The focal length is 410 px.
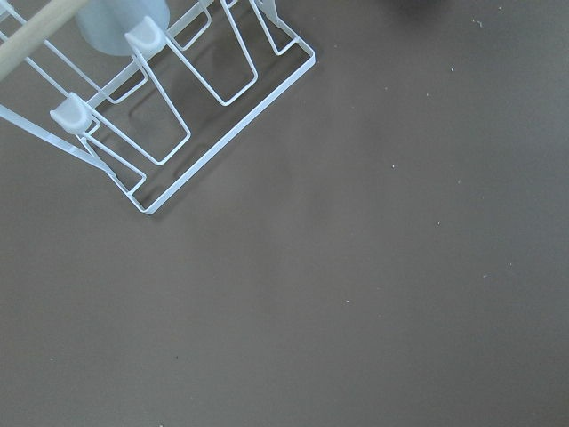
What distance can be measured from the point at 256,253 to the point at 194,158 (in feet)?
0.371

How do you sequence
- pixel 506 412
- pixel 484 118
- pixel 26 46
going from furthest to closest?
pixel 484 118 → pixel 506 412 → pixel 26 46

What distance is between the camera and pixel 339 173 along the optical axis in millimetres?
391

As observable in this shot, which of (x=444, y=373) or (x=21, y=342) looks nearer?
(x=444, y=373)

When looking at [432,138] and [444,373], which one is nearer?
[444,373]

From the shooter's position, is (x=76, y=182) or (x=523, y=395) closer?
(x=523, y=395)

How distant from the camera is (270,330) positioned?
37.5 cm

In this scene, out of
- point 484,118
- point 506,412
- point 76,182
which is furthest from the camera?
point 76,182

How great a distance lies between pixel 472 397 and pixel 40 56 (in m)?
0.543

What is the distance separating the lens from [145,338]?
385 mm

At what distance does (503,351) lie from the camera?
352 mm

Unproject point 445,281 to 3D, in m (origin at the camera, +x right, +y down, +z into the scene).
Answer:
(0.142, 0.058, 0.365)

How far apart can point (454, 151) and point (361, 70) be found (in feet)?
0.389

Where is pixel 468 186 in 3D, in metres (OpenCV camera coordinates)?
(0.167, -0.027, 0.376)

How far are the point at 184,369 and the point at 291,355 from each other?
0.099m

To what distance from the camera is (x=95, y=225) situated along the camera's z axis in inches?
16.08

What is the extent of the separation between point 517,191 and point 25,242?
47.4 cm

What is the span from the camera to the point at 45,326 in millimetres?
397

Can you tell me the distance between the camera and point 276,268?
1.256 ft

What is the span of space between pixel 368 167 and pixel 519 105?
0.495 feet

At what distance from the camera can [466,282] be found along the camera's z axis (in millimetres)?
364

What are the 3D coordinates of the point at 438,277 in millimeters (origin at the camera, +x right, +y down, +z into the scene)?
(136, 54, 367)

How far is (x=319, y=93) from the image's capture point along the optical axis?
0.406 meters
